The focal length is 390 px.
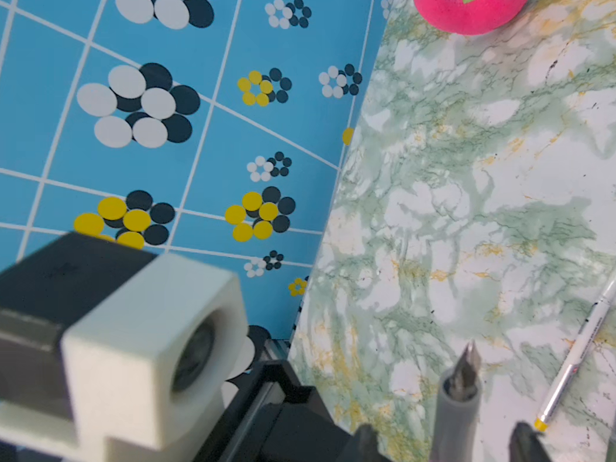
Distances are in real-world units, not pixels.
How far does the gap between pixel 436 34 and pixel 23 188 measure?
49.5cm

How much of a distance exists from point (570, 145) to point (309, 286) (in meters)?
0.439

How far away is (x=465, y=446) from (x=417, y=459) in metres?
0.327

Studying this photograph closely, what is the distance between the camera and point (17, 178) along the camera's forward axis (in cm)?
55.9

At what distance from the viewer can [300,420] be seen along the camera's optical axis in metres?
0.155

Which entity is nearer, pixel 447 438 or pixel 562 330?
pixel 447 438

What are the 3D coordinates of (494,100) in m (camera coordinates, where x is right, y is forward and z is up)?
(0.179, 0.345, 0.121)

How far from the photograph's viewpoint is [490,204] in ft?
1.078

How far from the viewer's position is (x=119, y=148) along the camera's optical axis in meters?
0.581

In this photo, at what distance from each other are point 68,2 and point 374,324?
0.467m

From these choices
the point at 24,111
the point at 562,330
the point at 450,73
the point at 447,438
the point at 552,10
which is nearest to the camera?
the point at 447,438

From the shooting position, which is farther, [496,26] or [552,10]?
[496,26]

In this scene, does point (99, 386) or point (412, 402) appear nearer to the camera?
point (99, 386)

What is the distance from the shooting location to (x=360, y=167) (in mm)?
554

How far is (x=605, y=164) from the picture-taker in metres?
0.234

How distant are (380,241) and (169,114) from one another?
31.6 centimetres

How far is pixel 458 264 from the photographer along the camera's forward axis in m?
0.354

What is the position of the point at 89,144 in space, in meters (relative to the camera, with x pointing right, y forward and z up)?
(-0.239, 0.570, 0.097)

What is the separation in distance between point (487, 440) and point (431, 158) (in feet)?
0.877

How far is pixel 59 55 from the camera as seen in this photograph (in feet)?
1.758

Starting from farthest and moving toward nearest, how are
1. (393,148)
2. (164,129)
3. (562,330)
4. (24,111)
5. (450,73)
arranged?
1. (164,129)
2. (24,111)
3. (393,148)
4. (450,73)
5. (562,330)

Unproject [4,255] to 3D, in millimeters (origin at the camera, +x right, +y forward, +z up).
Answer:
(-316, 577, -24)

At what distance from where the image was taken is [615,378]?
0.688ft
